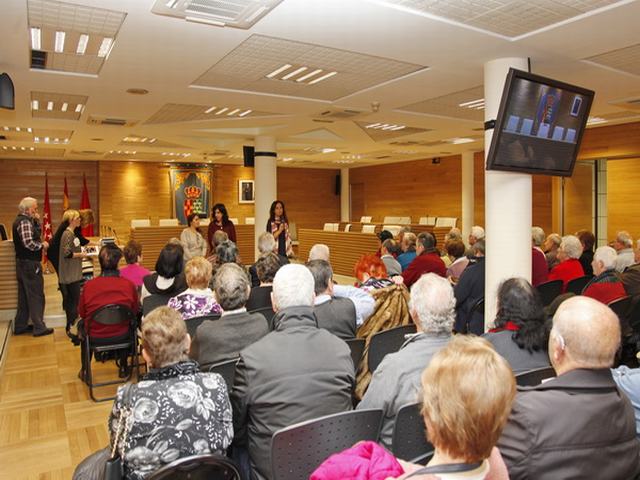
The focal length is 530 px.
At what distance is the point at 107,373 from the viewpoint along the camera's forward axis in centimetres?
518

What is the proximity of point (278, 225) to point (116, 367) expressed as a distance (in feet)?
12.2

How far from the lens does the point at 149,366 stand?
2.21 metres

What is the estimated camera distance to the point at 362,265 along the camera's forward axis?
14.4 feet

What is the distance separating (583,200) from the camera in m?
11.2

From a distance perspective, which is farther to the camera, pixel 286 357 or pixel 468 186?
pixel 468 186

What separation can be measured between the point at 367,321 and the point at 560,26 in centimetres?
274

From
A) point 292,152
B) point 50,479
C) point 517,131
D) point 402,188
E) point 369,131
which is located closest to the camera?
point 50,479

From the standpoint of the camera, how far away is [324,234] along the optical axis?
523 inches

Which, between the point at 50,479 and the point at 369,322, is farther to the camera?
the point at 369,322

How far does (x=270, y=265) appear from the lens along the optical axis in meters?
4.37

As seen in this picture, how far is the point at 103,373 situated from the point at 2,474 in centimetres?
196

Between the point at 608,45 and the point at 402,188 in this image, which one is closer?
the point at 608,45

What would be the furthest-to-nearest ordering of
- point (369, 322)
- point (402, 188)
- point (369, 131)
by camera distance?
point (402, 188) → point (369, 131) → point (369, 322)

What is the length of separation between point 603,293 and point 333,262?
27.9 feet

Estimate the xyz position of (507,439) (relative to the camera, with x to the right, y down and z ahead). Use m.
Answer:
(0.58, 0.62, 1.64)

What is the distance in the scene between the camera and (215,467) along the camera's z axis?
1.82 meters

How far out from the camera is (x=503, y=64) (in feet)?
16.4

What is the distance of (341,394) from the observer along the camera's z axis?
220cm

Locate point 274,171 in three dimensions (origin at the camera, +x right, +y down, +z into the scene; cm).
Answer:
(-89, -134, 1035)

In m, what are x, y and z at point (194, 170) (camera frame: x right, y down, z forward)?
(-4.04, -2.24, 17.00)

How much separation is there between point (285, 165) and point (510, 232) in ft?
45.2

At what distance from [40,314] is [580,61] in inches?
267
